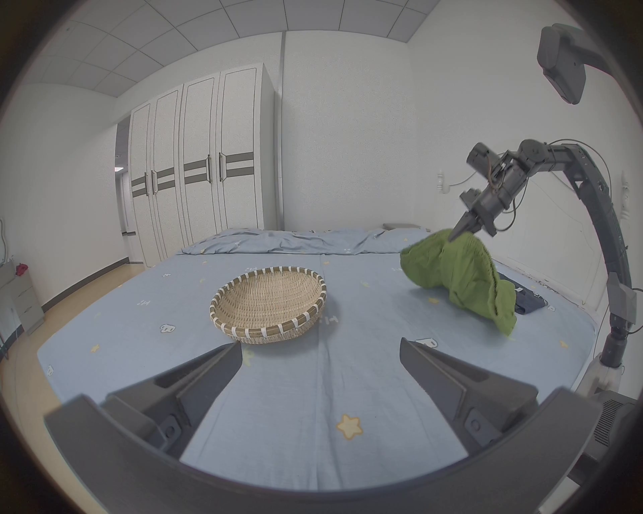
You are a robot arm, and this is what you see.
How much more distant from the viewpoint is the spot at pixel 396,169 than the spot at pixel 191,118? Measure in inches. Round it. Just the number.

28

How much more distant from the viewpoint is the spot at pixel 239,135 than the spot at pixel 409,405? Measure in inches. Round it. Just the number.

37

How much more distant from the viewpoint is the spot at pixel 311,217 than the spot at pixel 222,123? Measure in inches. Round it. Just the number.

32

What distance is there between the spot at pixel 328,209 and the spot at pixel 311,217? Measure in inches. Round it. Just the number.

8

What depth would a depth sensor at the camera report for the spot at pixel 328,209? Measure in inches. Round it. Just the number.

73

need distance the spot at pixel 396,169 to the spot at pixel 409,405
Measure in inches. Round it. Just the number.

82

Next, the distance between the spot at pixel 191,118 and the spot at pixel 222,123. Measure in inches. Round it. Just the number.

13

